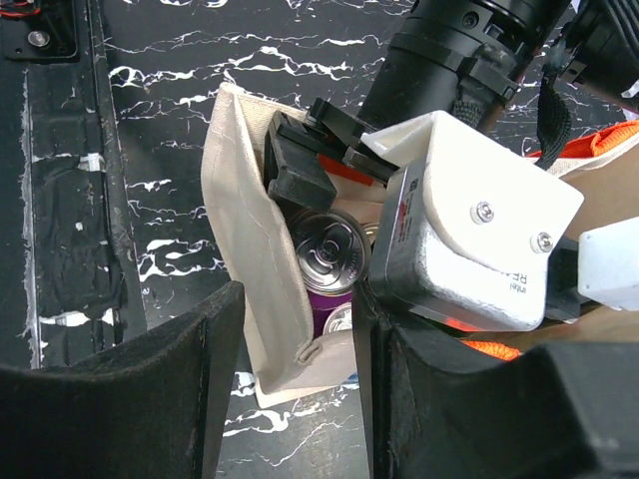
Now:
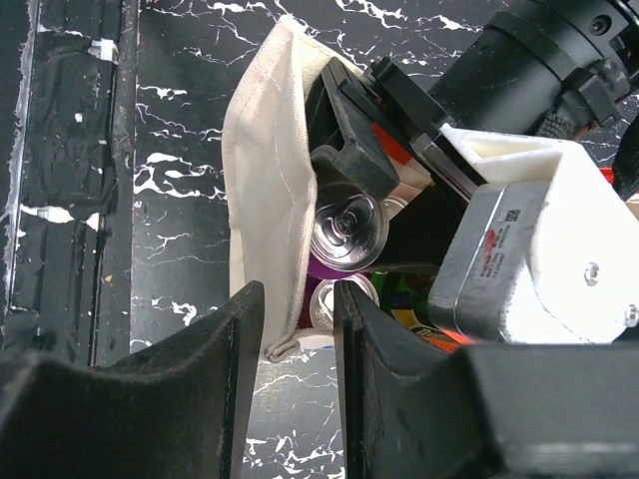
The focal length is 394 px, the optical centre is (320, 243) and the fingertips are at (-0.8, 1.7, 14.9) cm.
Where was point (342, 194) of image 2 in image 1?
[319, 226]
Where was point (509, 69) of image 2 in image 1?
[411, 76]
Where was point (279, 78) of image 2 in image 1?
[231, 134]
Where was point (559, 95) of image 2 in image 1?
[458, 84]
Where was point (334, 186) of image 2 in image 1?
[310, 221]
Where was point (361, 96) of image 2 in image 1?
[300, 134]
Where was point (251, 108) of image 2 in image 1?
[219, 168]
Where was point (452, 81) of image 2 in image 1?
[371, 99]
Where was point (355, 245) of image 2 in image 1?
[343, 270]
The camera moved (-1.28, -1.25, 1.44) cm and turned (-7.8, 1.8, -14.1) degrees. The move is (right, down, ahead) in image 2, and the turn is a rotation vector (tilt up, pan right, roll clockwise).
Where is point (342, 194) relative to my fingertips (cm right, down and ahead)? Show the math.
In image 1: (319, 226)
Lens distortion: small
Corrected for the turn = (319, 226) rotated by (7.8, -1.8, 14.1) degrees = (317, 171)
Disparity in x = 317 - 342 = -25 px
Pixels from centre = 317 - 320 = -3 px
Depth = (focal length * move right - pixels from centre * move ahead) / disparity = (394 * (-1.28) - (-3) * 1.44) / (-25) = (-504.32 - (-4.32)) / (-25) = -500 / (-25) = 20.0 cm
Right of the camera = (x - centre x) * depth / focal length = (342 - 320) * 20.0 / 394 = 1.1 cm
Down from the camera = (y - centre y) * depth / focal length = (194 - 243) * 20.0 / 394 = -2.5 cm
Offset = (right, down, depth) - fingertips = (1.1, -2.5, 20.0) - (-0.8, 1.7, 14.9) = (1.9, -4.2, 5.1) cm
Between the fingers? no
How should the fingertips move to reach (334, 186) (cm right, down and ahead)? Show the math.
In image 1: (310, 221)
Lens distortion: small
Corrected for the turn = (310, 221) rotated by (7.8, -1.8, 14.1) degrees = (310, 164)
Disparity in x = 310 - 334 = -24 px
Pixels from centre = 310 - 320 = -10 px
Depth = (focal length * move right - pixels from centre * move ahead) / disparity = (394 * (-1.28) - (-10) * 1.44) / (-24) = (-504.32 - (-14.4)) / (-24) = -489.92 / (-24) = 20.4 cm
Right of the camera = (x - centre x) * depth / focal length = (334 - 320) * 20.4 / 394 = 0.7 cm
Down from the camera = (y - centre y) * depth / focal length = (186 - 243) * 20.4 / 394 = -3.0 cm
Offset = (right, down, depth) - fingertips = (0.7, -3.0, 20.4) - (-0.8, 1.7, 14.9) = (1.5, -4.7, 5.5) cm
Between the fingers? no
